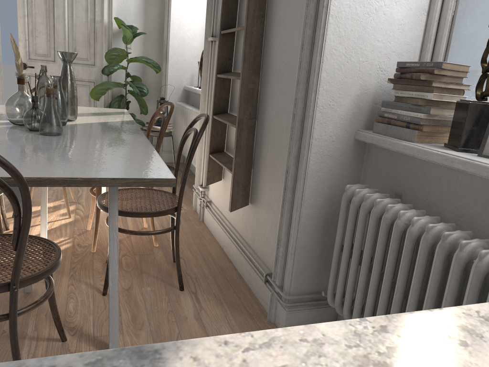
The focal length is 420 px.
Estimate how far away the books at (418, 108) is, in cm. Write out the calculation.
Opposite edges: (381, 104), (454, 112)
Physical span ≈ 27.9 cm
Span in the image = √((454 - 381)² + (112 - 104)²) = 73 px
Distance from the camera = focal length × physical span / span in the image = 420 × 27.9 / 73 = 160.5 cm
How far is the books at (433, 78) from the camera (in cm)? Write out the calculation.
Opposite edges: (394, 74), (462, 79)
Physical span ≈ 25.9 cm
Span in the image = √((462 - 394)² + (79 - 74)²) = 68 px
Distance from the camera = focal length × physical span / span in the image = 420 × 25.9 / 68 = 160.0 cm
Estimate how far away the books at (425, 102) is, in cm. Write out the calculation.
Opposite edges: (394, 99), (455, 105)
Physical span ≈ 23.2 cm
Span in the image = √((455 - 394)² + (105 - 99)²) = 61 px
Distance from the camera = focal length × physical span / span in the image = 420 × 23.2 / 61 = 159.7 cm
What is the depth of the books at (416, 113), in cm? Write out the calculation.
Opposite edges: (381, 110), (452, 119)
Physical span ≈ 27.4 cm
Span in the image = √((452 - 381)² + (119 - 110)²) = 72 px
Distance from the camera = focal length × physical span / span in the image = 420 × 27.4 / 72 = 159.8 cm
